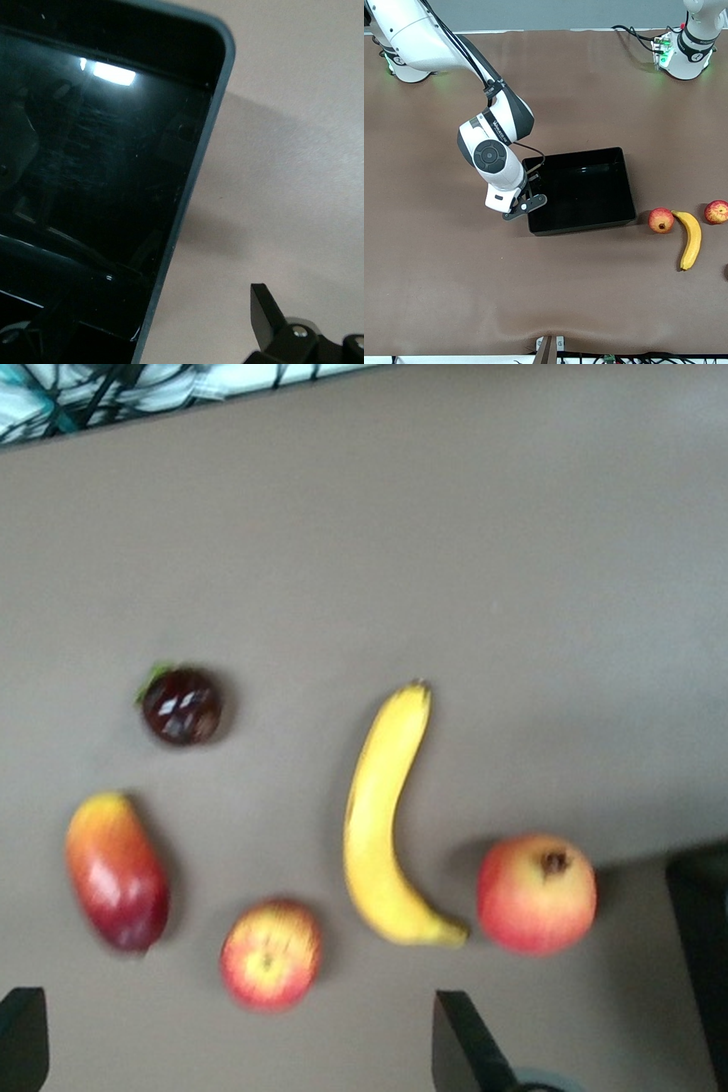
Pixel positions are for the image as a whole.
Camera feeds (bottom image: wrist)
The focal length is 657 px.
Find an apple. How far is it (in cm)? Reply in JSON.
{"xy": [271, 955], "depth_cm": 44.5}
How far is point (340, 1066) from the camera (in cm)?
51.0
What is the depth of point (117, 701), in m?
0.514
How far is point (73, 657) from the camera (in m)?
0.516
